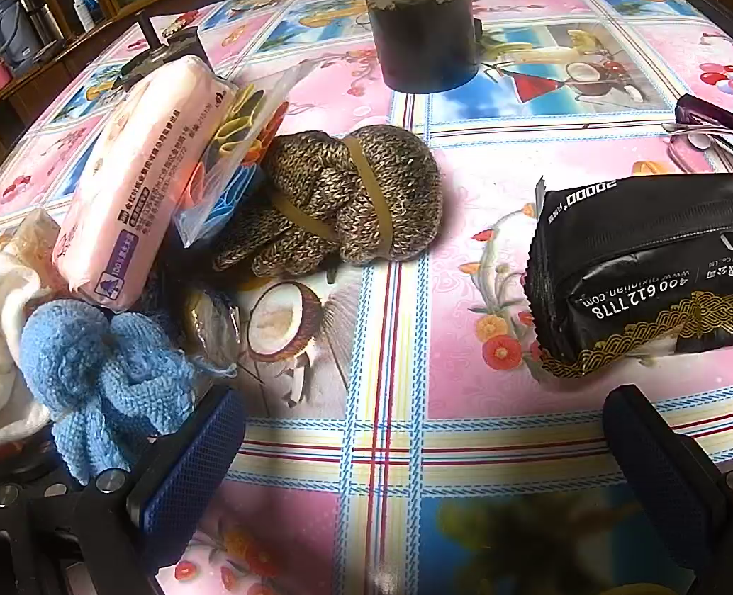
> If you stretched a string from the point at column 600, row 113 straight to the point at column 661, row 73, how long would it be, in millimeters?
70 millimeters
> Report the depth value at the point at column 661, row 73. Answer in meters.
0.188 meters
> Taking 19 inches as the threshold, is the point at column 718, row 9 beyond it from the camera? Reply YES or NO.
NO
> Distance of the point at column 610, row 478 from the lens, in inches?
3.9 inches
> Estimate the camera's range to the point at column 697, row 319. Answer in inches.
3.9 inches
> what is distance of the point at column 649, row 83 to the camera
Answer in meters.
0.185 meters
